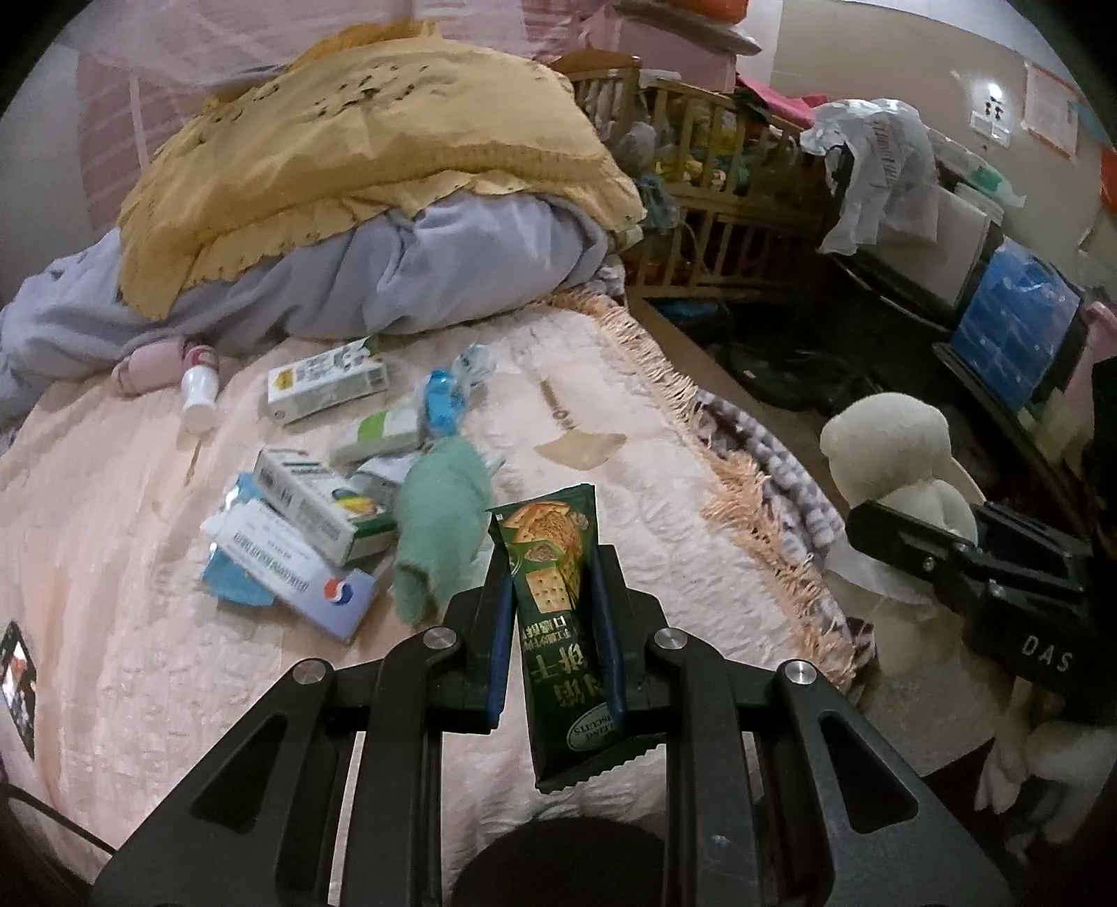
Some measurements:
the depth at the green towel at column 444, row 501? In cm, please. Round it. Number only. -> 21
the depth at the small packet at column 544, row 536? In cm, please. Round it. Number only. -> 12
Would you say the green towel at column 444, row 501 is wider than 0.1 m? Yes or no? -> No.
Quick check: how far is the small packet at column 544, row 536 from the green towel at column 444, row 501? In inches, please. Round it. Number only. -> 4
